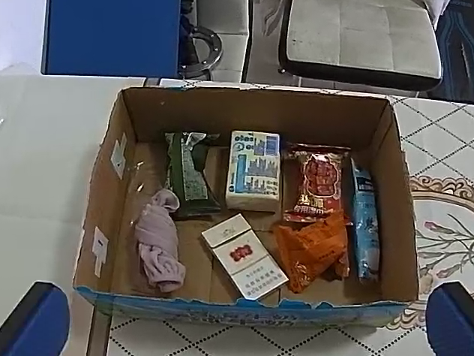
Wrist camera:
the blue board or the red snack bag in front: the red snack bag
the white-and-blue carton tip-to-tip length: 10cm
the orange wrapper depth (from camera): 48cm
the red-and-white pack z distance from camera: 52cm
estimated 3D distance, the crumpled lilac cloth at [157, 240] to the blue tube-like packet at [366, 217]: 24cm
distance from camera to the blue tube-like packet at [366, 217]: 53cm
